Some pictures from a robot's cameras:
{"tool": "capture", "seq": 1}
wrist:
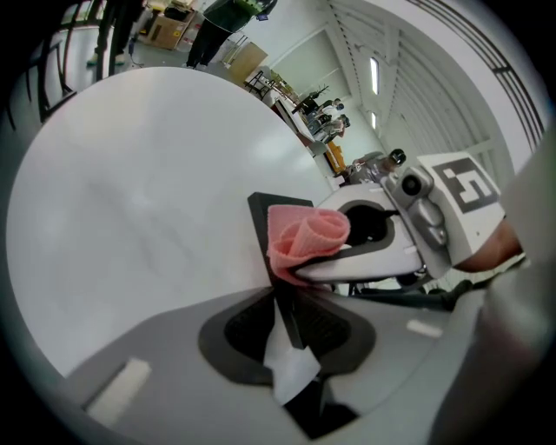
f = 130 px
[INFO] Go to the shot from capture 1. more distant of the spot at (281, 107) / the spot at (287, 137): the spot at (281, 107)
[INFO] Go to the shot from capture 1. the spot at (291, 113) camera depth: 1.23 m
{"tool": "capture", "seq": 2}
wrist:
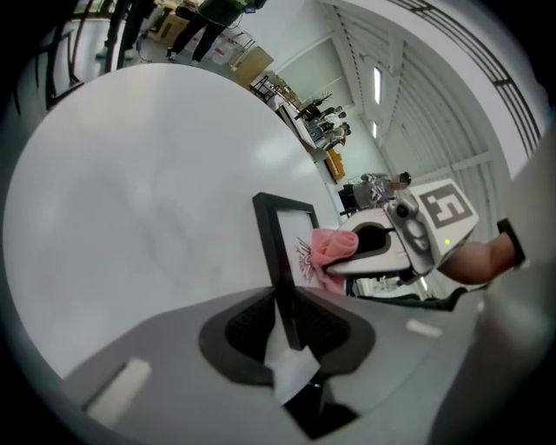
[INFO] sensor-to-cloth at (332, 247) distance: 0.13 m
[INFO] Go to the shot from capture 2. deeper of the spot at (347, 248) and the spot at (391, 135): the spot at (391, 135)
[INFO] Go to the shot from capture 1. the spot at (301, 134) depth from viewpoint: 1.27 m
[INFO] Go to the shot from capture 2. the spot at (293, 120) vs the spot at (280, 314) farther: the spot at (293, 120)
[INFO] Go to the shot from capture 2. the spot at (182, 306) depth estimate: 0.07 m
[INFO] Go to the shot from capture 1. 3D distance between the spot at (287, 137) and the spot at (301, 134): 1.28 m
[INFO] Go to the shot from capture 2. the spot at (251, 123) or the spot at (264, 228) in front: the spot at (264, 228)
